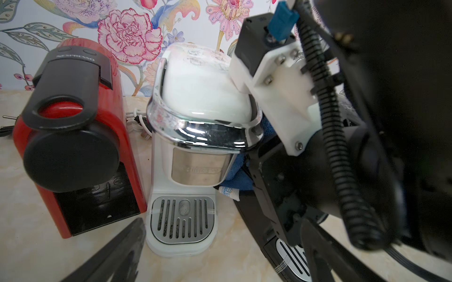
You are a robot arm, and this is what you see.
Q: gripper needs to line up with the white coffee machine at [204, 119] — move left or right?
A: left
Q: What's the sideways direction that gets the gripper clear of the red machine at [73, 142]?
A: right
